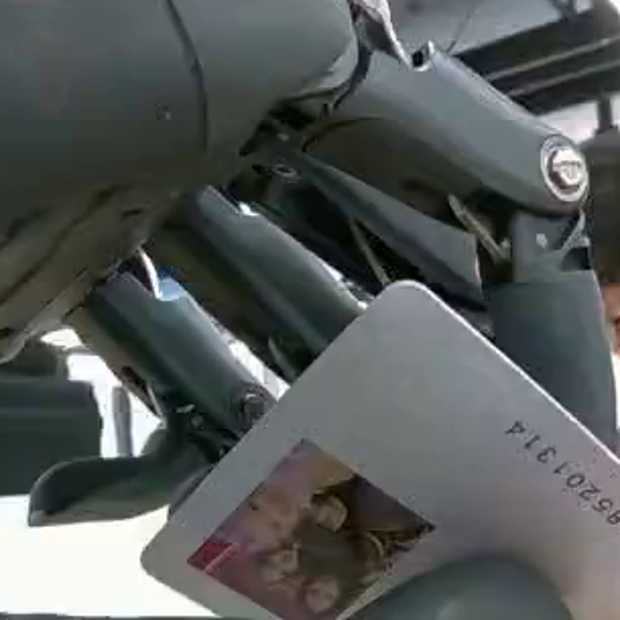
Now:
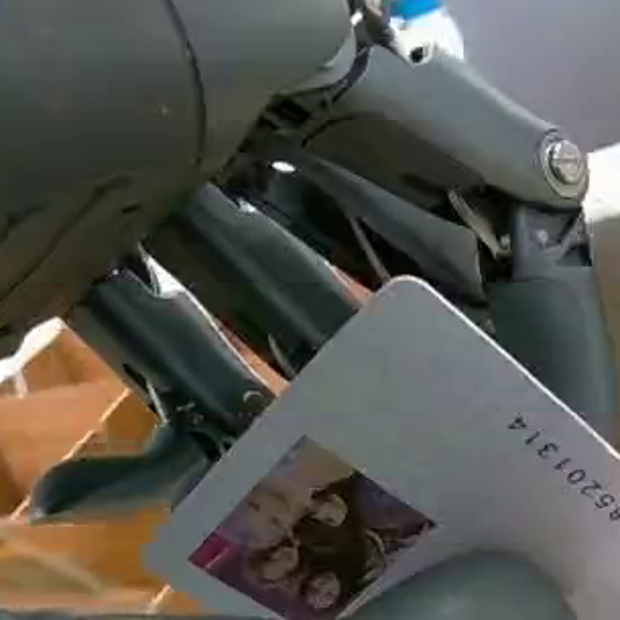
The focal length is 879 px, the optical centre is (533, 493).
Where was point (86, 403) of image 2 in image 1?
out of view
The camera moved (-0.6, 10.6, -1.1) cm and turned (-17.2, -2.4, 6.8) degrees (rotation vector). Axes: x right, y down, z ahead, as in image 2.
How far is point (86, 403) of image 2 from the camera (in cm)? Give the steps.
In image 1: out of view, so can't triangulate
Depth ~ 37.1 cm
